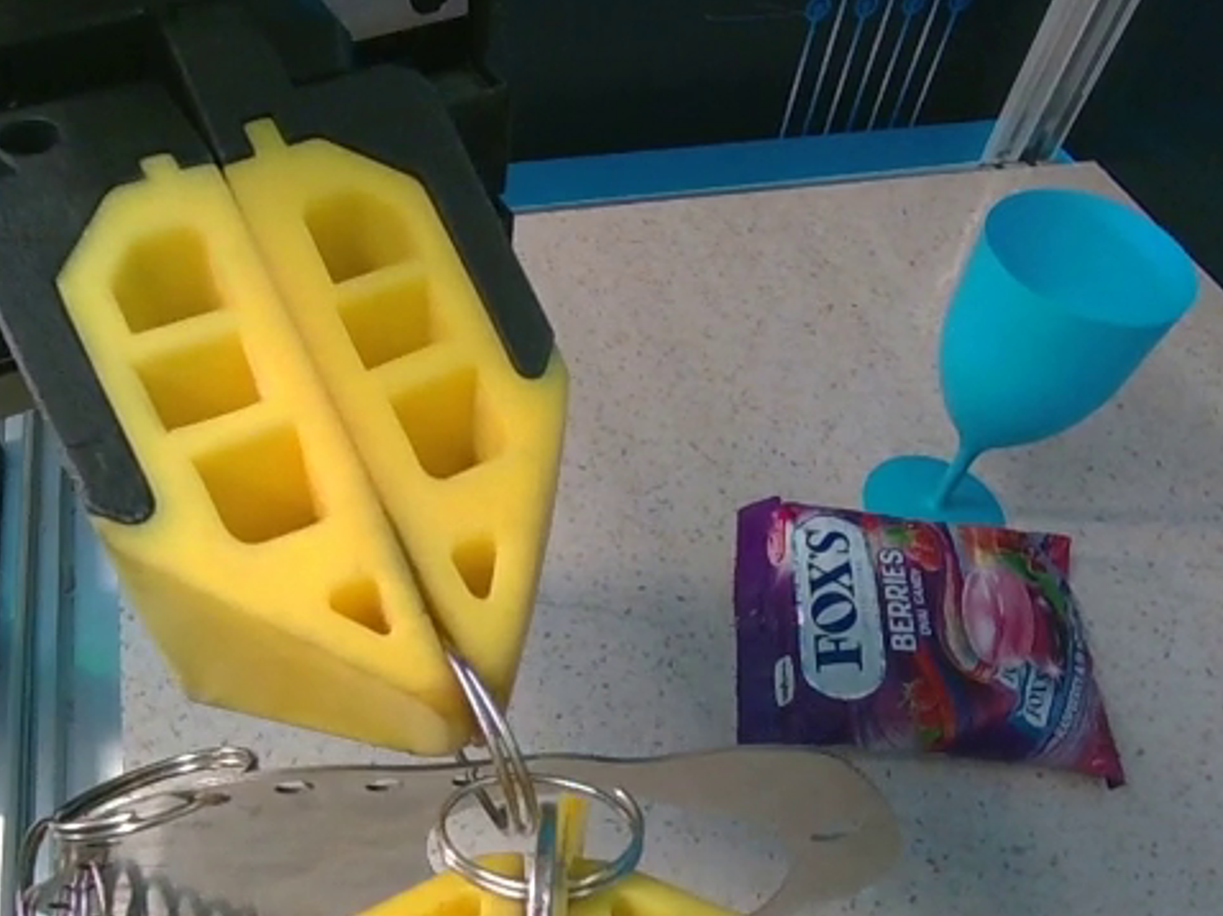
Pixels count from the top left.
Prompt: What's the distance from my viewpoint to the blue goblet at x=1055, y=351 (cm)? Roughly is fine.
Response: From the viewpoint of this photo, the blue goblet at x=1055, y=351 is 38 cm away.

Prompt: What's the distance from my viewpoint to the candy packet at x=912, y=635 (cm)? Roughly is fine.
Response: From the viewpoint of this photo, the candy packet at x=912, y=635 is 44 cm away.

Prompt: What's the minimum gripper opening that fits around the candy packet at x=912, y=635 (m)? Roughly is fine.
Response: The width of the candy packet at x=912, y=635 is 0.16 m.

